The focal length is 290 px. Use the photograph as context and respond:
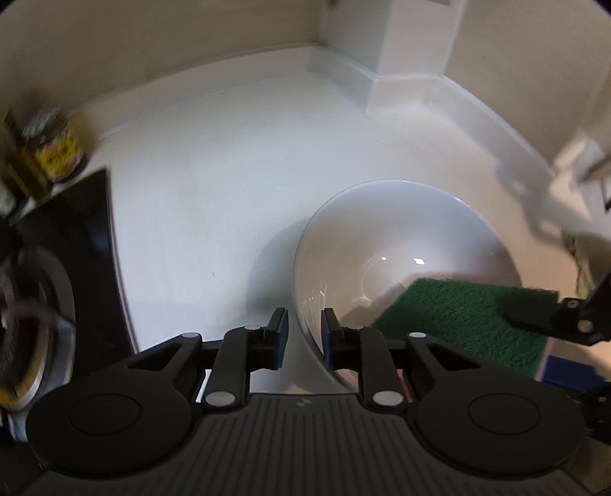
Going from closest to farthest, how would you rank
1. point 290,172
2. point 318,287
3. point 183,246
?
1. point 318,287
2. point 183,246
3. point 290,172

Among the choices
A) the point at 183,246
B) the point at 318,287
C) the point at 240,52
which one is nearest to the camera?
the point at 318,287

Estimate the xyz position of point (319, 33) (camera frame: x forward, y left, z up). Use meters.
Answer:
(0.360, -0.016, 0.352)

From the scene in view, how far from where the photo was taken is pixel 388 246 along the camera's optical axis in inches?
7.65

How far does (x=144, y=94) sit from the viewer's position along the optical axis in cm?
30.5

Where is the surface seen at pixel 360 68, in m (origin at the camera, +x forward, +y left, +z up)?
(0.326, -0.070, 0.248)

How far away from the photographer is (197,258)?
0.713ft

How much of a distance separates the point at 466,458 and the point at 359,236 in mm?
157

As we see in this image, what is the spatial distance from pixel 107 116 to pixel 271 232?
1.035 ft

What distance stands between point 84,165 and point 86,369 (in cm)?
26.1

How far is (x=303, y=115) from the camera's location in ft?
1.106

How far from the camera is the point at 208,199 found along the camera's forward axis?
0.823 feet

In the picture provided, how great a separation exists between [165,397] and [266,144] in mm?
287

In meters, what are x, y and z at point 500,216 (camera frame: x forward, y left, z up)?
(0.271, -0.221, 0.039)

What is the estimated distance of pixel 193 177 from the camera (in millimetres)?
265

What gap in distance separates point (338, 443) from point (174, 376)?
4.7cm

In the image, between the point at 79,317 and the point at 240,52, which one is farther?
the point at 240,52

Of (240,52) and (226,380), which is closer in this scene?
(226,380)

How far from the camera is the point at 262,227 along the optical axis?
0.238 m

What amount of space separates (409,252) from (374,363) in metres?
0.136

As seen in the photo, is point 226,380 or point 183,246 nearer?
point 226,380

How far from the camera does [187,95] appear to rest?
346mm

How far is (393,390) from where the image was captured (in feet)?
0.200
